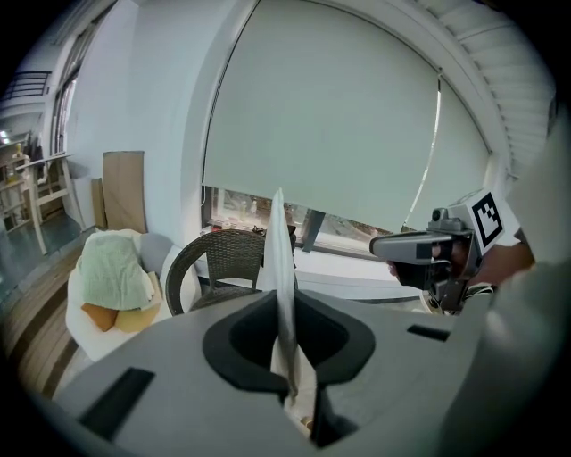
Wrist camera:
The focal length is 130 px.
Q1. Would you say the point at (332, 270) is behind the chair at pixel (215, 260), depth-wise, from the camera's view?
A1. yes

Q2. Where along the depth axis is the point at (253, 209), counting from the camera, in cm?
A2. Depth: 139.6 centimeters.

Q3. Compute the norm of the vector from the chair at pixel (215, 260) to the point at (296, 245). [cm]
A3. My estimate is 72.5 centimeters.

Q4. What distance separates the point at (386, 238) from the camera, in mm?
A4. Its depth is about 150 millimeters.

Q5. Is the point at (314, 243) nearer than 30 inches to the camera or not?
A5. no

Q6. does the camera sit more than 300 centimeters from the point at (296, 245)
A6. no

